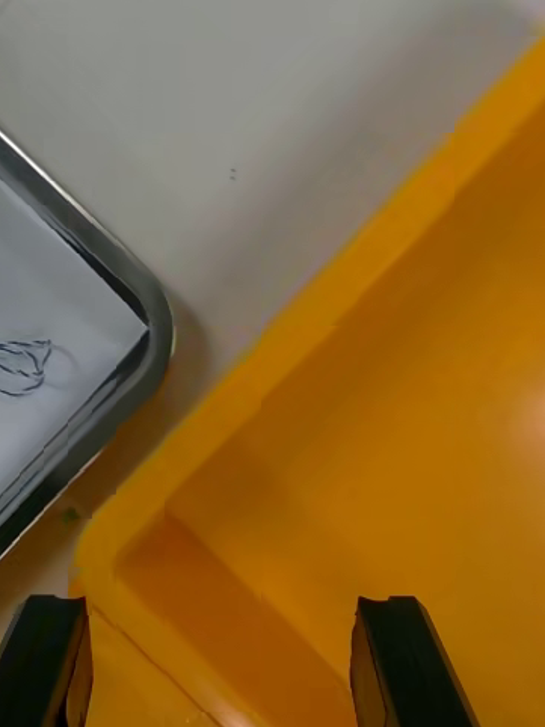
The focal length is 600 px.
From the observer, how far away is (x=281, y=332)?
0.218 metres

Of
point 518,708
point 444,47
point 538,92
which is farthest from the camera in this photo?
point 518,708

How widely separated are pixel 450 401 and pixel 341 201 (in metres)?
0.105

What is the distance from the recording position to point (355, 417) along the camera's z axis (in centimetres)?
28.5

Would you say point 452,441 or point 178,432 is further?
point 452,441

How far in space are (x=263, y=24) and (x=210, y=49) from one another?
2.7 cm

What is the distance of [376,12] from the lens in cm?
26.2

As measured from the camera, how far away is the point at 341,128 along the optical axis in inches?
10.62

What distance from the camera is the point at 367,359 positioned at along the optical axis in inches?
11.09

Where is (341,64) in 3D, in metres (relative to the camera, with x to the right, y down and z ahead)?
(0.032, -0.137, 0.266)

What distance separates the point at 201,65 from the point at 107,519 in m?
0.207

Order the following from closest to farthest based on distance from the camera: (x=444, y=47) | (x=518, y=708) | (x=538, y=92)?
(x=538, y=92) < (x=444, y=47) < (x=518, y=708)

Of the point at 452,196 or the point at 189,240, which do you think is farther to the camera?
the point at 189,240

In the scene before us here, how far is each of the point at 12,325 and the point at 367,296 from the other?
0.178 metres

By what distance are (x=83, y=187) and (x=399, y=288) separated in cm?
15.8

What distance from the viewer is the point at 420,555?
29.1 centimetres

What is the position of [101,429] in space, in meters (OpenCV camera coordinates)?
(-0.077, 0.030, 0.267)

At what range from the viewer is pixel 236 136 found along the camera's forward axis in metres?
0.273

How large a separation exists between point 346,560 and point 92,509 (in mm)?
128

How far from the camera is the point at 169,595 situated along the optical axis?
0.824ft

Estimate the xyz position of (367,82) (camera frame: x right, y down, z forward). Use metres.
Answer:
(0.043, -0.128, 0.266)

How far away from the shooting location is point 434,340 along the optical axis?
0.279 metres

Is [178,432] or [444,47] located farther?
[444,47]
